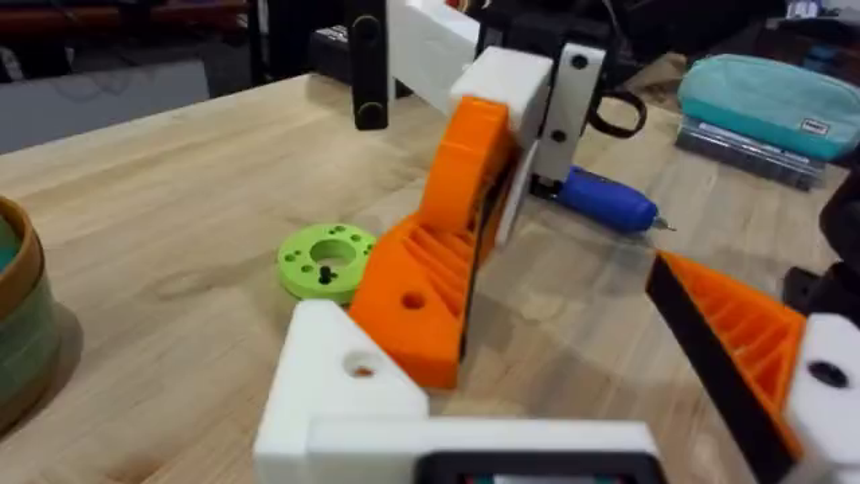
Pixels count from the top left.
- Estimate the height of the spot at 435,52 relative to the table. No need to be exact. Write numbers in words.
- Nineteen centimetres
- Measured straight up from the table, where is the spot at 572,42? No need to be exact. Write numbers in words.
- Twenty-three centimetres
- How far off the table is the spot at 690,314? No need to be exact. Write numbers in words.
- Twenty-one centimetres
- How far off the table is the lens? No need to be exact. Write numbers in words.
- Twenty-eight centimetres
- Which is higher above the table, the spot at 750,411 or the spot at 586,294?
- The spot at 750,411
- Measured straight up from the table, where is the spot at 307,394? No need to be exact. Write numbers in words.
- Twenty-one centimetres
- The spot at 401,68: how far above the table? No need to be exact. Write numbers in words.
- Seventeen centimetres
